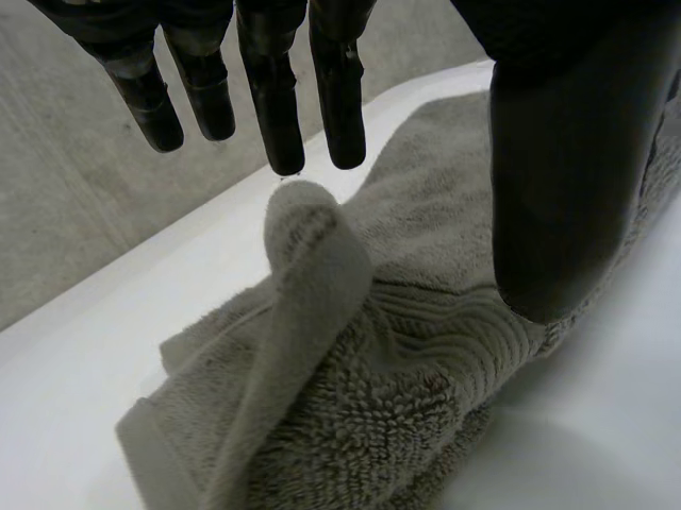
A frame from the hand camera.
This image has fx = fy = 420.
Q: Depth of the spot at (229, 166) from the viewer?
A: The camera is 706mm from the spot at (229, 166).
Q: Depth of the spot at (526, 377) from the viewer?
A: The camera is 171mm from the spot at (526, 377).
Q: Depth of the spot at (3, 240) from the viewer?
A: The camera is 529mm from the spot at (3, 240).
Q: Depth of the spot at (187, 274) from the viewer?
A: The camera is 410mm from the spot at (187, 274).
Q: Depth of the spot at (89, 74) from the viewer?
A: The camera is 568mm from the spot at (89, 74).
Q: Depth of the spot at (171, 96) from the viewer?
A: The camera is 636mm from the spot at (171, 96).
